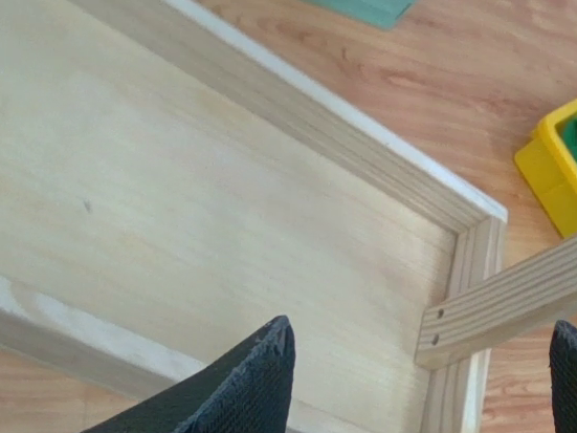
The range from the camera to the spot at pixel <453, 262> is 55 centimeters.
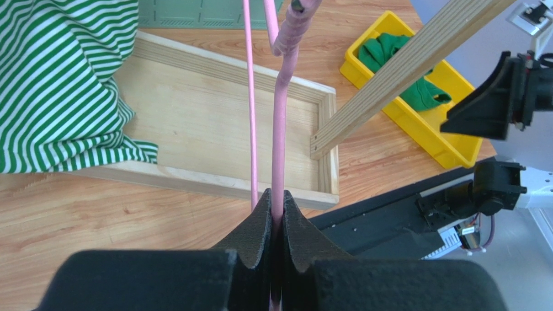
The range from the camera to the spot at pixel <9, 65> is 30 centimeters.
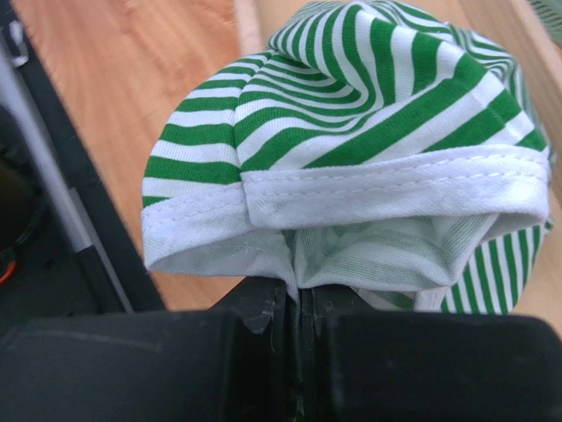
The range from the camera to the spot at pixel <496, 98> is 7 centimeters.
